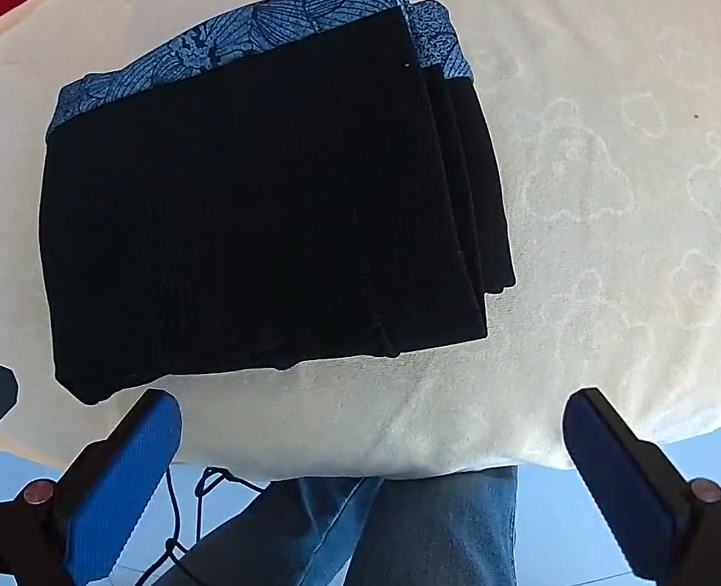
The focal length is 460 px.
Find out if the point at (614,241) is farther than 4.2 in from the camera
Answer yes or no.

yes

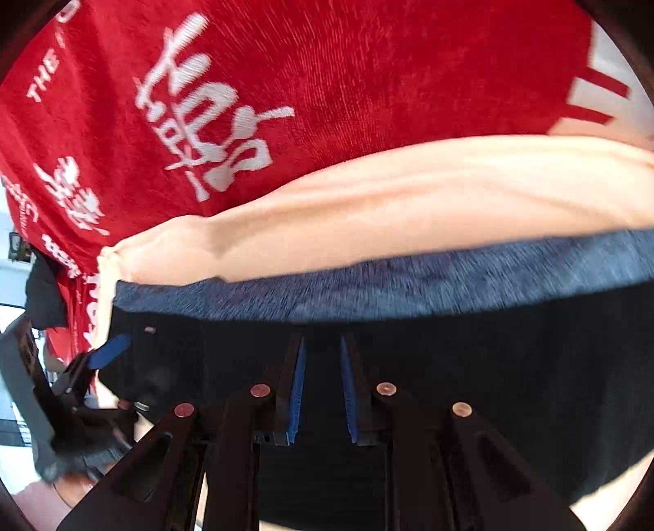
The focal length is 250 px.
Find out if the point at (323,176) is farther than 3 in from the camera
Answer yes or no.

yes

